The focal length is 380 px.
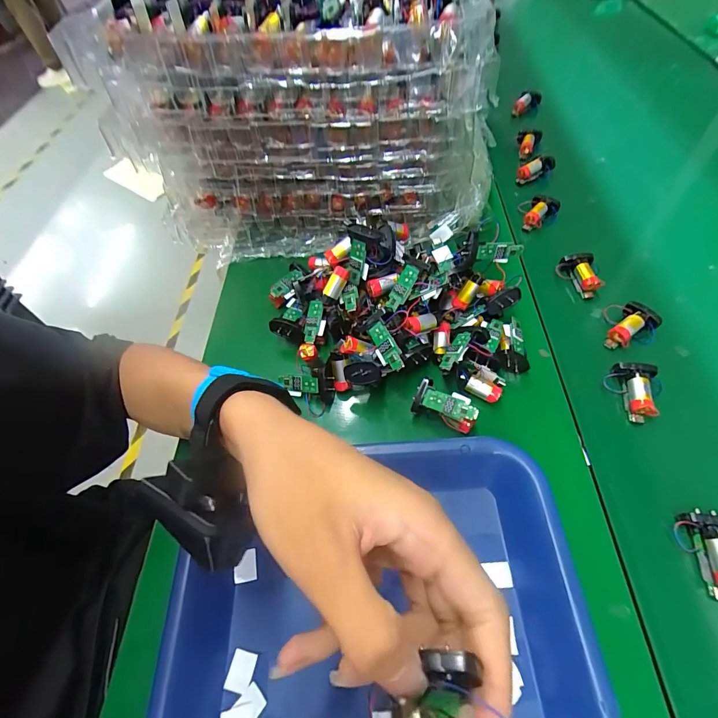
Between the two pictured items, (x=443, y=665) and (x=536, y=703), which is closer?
(x=443, y=665)

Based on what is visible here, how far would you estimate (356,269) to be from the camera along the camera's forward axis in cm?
33.4

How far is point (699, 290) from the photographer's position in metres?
0.386

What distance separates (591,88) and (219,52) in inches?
24.85

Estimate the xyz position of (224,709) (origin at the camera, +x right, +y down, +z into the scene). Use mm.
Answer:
(-81, 212, 228)

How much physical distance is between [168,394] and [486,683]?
244mm

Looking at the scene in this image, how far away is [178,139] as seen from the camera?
341 mm

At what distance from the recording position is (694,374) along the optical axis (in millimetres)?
332

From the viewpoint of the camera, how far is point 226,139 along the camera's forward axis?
329 mm

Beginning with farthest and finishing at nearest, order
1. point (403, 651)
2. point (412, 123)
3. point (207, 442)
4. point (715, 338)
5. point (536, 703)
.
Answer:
1. point (715, 338)
2. point (412, 123)
3. point (536, 703)
4. point (207, 442)
5. point (403, 651)

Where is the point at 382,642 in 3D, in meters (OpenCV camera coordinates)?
(0.007, 0.087, 0.115)

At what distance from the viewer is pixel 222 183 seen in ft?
1.269

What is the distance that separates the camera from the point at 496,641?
13.5cm

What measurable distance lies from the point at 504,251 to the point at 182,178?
0.328 meters

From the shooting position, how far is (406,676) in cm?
12.4

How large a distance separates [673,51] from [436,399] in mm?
818

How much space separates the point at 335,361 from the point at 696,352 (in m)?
0.331

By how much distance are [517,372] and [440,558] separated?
241mm

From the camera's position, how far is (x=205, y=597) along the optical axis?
261 millimetres

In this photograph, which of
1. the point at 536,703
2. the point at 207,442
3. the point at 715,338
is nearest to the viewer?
the point at 207,442

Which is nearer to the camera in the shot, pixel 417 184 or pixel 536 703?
pixel 536 703

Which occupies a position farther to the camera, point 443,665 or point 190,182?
point 190,182

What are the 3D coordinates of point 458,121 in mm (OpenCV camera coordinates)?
(80, -192, 305)
